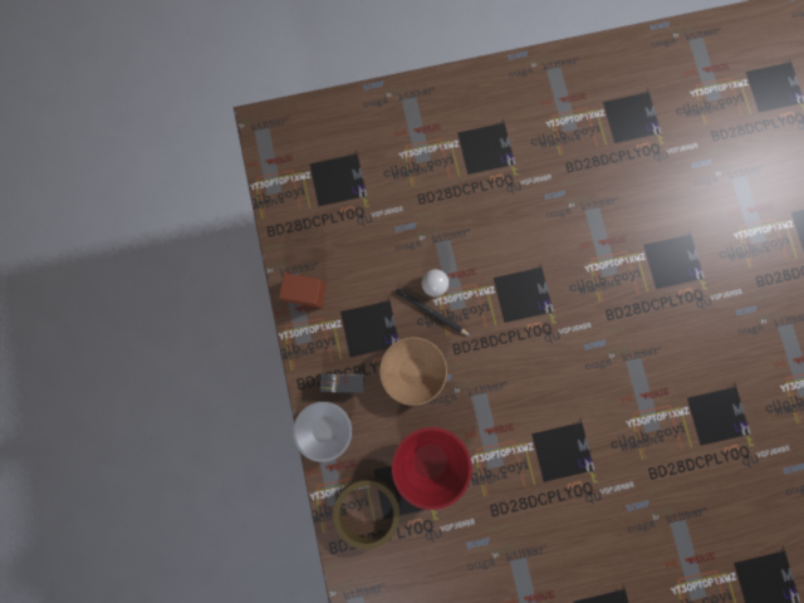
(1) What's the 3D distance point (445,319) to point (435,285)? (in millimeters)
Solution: 58mm
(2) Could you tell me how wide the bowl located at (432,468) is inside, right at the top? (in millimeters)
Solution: 100mm
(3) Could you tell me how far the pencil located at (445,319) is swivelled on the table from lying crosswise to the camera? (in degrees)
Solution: 32°
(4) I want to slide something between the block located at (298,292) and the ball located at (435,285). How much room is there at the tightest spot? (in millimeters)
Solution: 143mm
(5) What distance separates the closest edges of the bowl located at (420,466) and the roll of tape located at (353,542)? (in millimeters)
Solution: 22mm
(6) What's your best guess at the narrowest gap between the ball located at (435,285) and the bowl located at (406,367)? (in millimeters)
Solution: 66mm
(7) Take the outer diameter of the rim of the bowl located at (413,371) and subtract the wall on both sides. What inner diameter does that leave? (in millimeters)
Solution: 92mm
